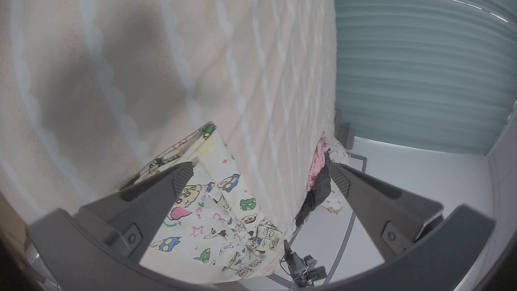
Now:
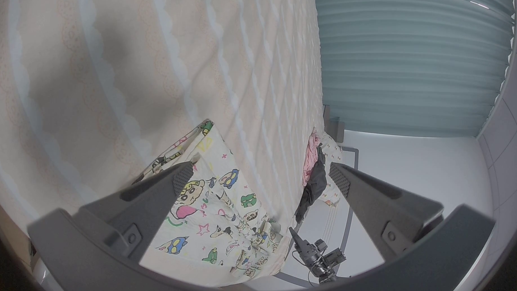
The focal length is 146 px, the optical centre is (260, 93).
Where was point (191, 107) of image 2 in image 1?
[194, 109]
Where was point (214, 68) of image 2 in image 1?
[220, 69]
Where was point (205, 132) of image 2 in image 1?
[206, 136]
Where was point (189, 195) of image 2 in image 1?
[184, 199]
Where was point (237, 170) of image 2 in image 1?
[237, 175]
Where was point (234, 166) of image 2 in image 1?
[235, 170]
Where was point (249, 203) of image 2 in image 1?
[248, 207]
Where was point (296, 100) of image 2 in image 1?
[308, 104]
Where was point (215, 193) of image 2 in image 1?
[212, 197]
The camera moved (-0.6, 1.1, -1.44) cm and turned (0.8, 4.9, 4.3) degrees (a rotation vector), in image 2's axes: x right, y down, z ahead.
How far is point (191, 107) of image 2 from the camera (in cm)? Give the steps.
Match in image 1: (194, 109)
Lens distortion: small
With the camera's turn undone = (194, 109) rotated by (-0.8, -4.9, -4.3) degrees = (180, 117)
Disparity in x = 180 - 191 = -11 px
Pixels from centre = 180 - 260 = -80 px
Depth = (focal length * move right - pixels from centre * move ahead) / disparity = (146 * (-0.6) - (-80) * (-1.44)) / (-11) = (-87.6 - 115.2) / (-11) = -202.8 / (-11) = 18.4 cm
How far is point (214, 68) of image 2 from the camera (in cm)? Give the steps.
Match in image 1: (220, 69)
Lens distortion: small
With the camera's turn undone = (220, 69) rotated by (-0.8, -4.9, -4.3) degrees = (205, 74)
Disparity in x = 205 - 214 = -9 px, too small to triangulate
Depth ≈ 20.8 cm
